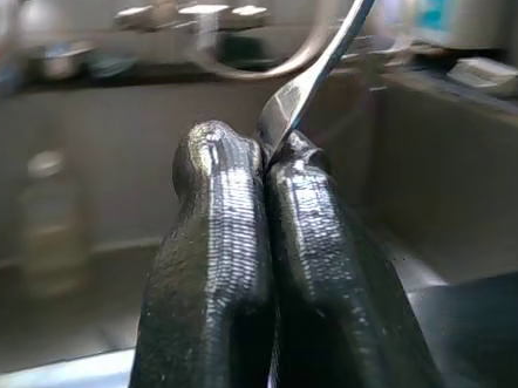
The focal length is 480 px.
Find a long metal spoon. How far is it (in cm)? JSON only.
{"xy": [274, 123], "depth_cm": 9.7}
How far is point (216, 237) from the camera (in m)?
0.063
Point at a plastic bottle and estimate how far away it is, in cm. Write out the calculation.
Location: (55, 245)
Edges: (23, 224), (82, 223)
Apparent span = √((82 − 23)² + (224 − 223)²) = 59 px
Physical span ≈ 6.3 cm
Distance = focal length × physical span ÷ apparent span = 480 × 6.3 ÷ 59 = 51.3 cm
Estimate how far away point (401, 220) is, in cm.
60.4
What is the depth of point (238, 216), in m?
0.067
